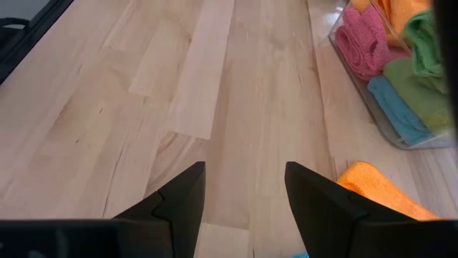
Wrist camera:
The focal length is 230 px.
Query: Which side edge of the image is the orange microfiber towel near x=361, y=179 close to, right or left?
(A) right (B) left
Result: A
Query: To shove the orange microfiber towel near x=361, y=179 toward the middle of the image, which side of it do you press on, left or right?
(A) left (B) right
Result: B
